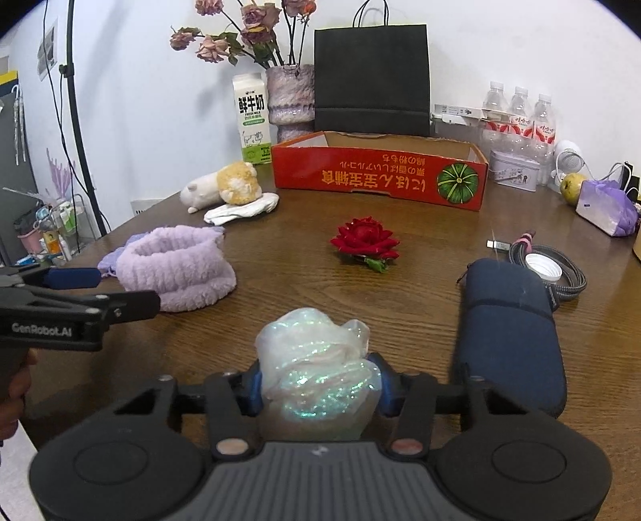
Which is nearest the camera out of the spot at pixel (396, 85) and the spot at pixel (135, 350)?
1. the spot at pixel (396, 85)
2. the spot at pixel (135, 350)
2
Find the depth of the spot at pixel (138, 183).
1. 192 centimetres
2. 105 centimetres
2
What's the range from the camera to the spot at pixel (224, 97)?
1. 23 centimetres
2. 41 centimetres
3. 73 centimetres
3
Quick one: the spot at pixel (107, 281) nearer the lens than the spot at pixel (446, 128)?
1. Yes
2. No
1
